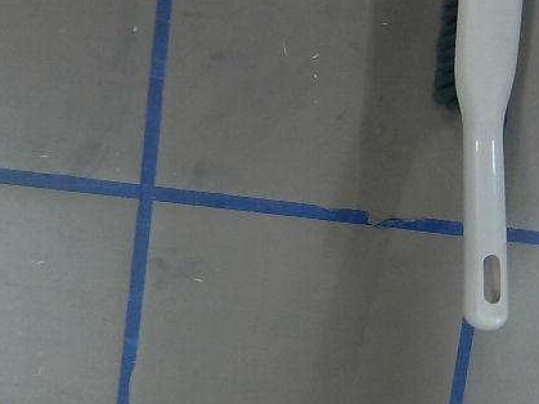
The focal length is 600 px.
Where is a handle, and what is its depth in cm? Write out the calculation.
Location: (486, 234)
Endpoints: (482, 122), (487, 328)
Size in pixels = sqrt((487 - 482)^2 + (328 - 122)^2) = 206 px
Real size ≈ 12.1 cm
Depth = focal length * real size / size in pixels = 600 * 12.1 / 206 = 35.2 cm
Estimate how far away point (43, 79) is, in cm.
38.5
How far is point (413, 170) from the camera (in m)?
0.416
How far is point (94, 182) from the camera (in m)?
0.396
